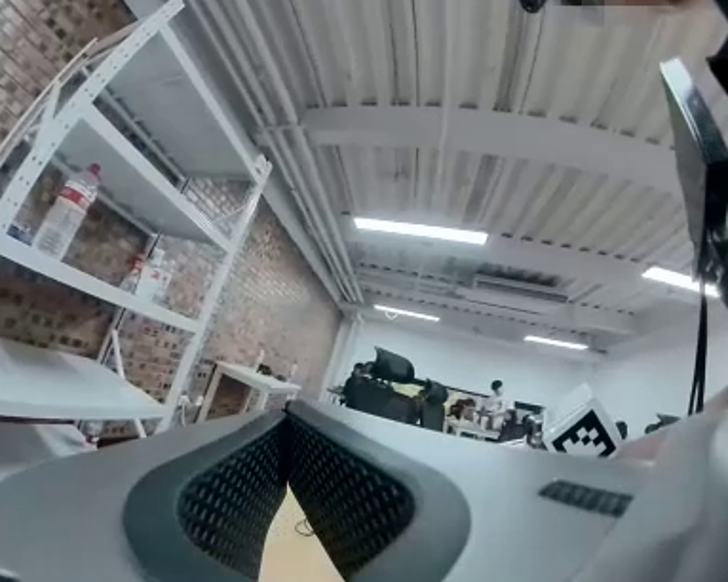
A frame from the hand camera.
How much farther into the scene does pixel (474, 88) lie than pixel (137, 349)? In metres, please. Digits only.
Answer:
0.34
How much farther into the scene does pixel (225, 198) lie than pixel (84, 67)? In metres, please. Digits only.
Answer:
1.28
How much farther into the scene does pixel (346, 329) lie than pixel (99, 263)? In metres, please. Digits only.
Answer:
4.11
How far away does pixel (303, 337) sit from the point where this was shot? In metres, please. Digits only.
Answer:
4.08
